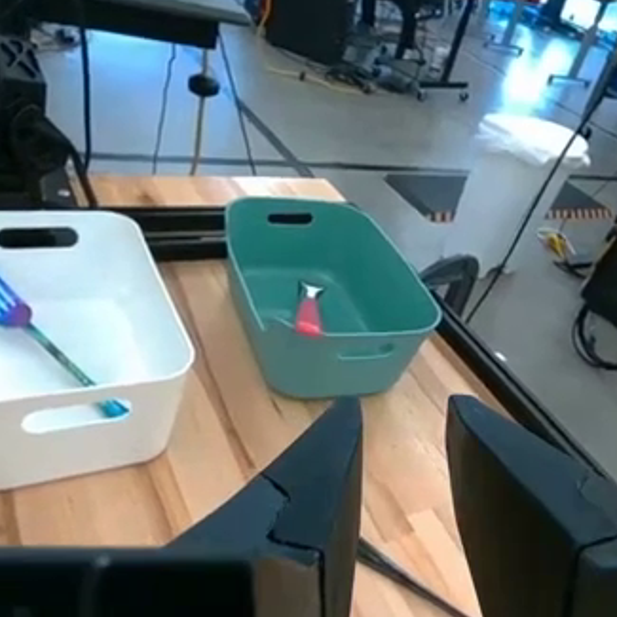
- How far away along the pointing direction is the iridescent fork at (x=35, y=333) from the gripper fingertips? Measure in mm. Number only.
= 309
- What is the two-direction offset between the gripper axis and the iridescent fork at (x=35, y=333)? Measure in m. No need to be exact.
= left: 0.24 and down: 0.11
